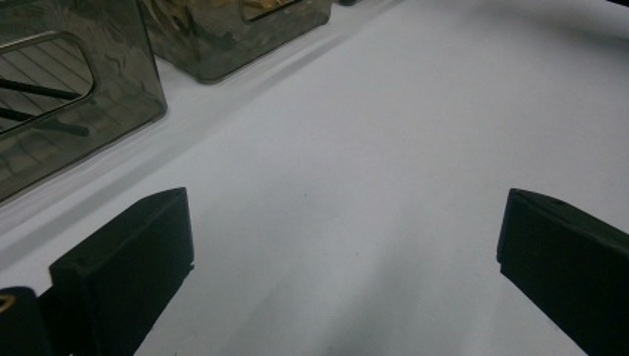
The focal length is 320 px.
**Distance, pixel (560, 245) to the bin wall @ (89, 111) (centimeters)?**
Approx. 18.7cm

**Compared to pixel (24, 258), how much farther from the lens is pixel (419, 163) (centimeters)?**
Approx. 6.0cm

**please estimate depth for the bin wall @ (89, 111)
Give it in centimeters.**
Approx. 15.2cm

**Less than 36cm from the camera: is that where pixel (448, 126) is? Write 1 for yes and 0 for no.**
1

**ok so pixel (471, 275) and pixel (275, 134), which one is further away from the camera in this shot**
Pixel (275, 134)

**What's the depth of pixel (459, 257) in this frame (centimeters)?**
Approx. 15.2cm

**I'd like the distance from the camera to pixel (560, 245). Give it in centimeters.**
Approx. 7.0cm

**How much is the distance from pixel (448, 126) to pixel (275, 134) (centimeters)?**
Approx. 11.6cm

